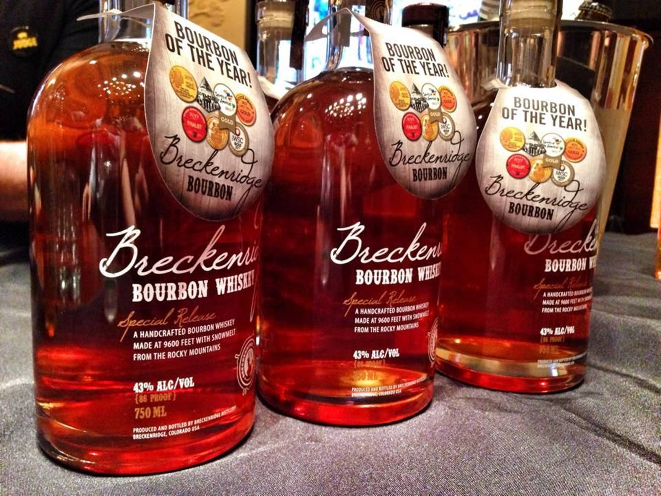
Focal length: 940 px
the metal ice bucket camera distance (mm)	825
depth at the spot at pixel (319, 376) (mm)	673
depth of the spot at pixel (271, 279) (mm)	694
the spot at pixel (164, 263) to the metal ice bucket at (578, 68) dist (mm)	438
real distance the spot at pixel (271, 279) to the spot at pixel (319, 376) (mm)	80
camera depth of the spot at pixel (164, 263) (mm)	574
